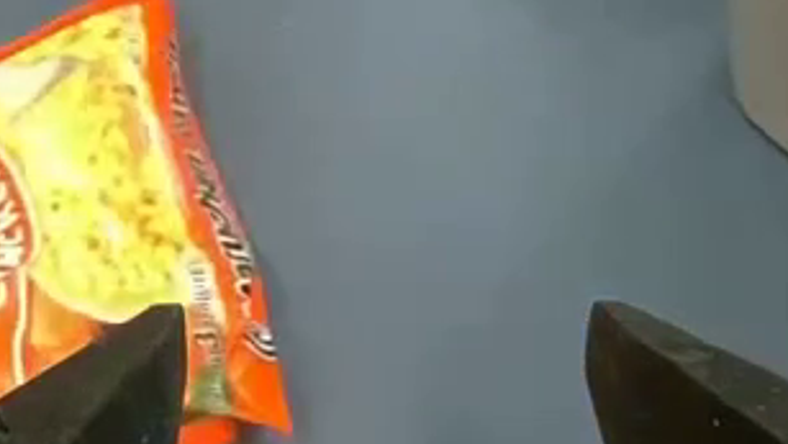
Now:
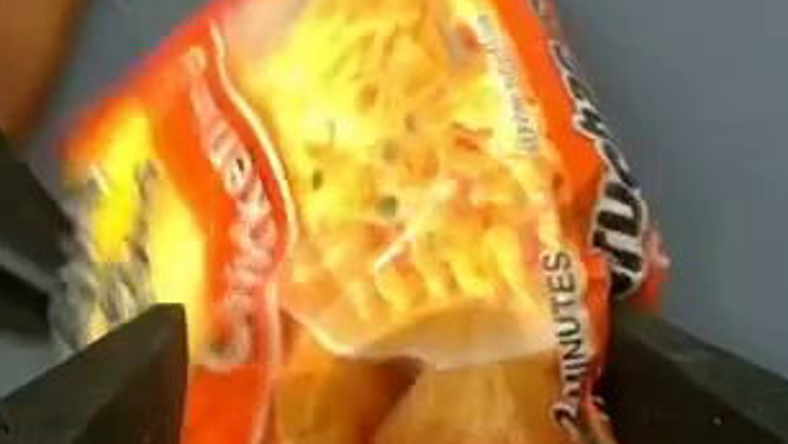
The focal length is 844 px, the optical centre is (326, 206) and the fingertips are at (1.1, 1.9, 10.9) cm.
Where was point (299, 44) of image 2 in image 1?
[42, 116]
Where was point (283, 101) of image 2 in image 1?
[29, 151]
